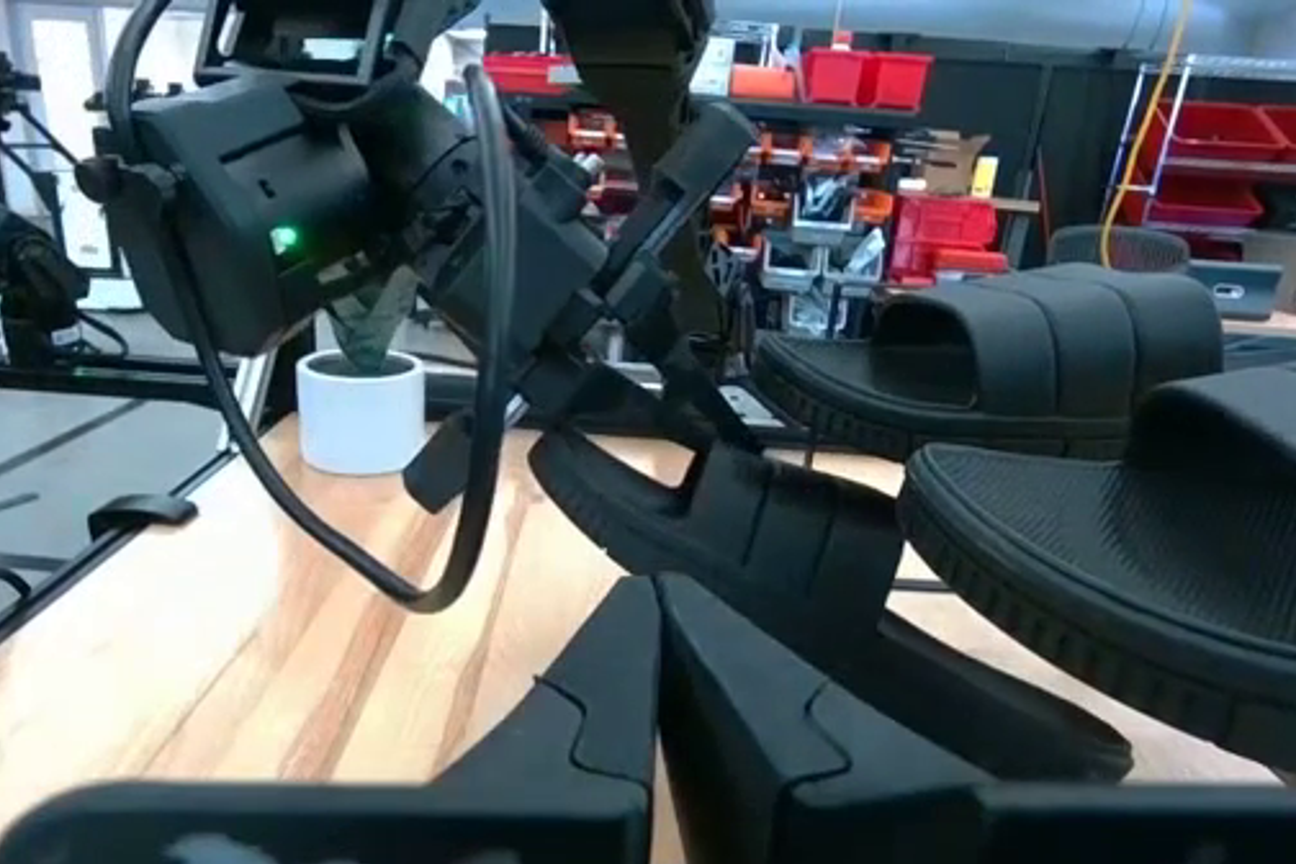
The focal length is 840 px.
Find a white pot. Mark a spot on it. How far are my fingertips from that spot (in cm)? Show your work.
Where the fingertips would meet: pixel (650, 606), depth ≈ 10.9 cm
White pot: pixel (363, 433), depth ≈ 60.1 cm
Ahead = object depth - fingertip depth = 60.1 - 10.9 = 49.2 cm
Right of the fingertips ≈ -15.9 cm
Down from the fingertips ≈ -4.1 cm
Distance = sqrt(ahead^2 + right^2 + down^2) = sqrt(49.2^2 + (-15.9)^2 + (-4.1)^2) = 51.9 cm
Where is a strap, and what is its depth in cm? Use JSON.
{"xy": [957, 312], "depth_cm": 25.9}
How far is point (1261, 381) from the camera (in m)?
0.174
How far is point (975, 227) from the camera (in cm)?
219.6
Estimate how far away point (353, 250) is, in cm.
28.1
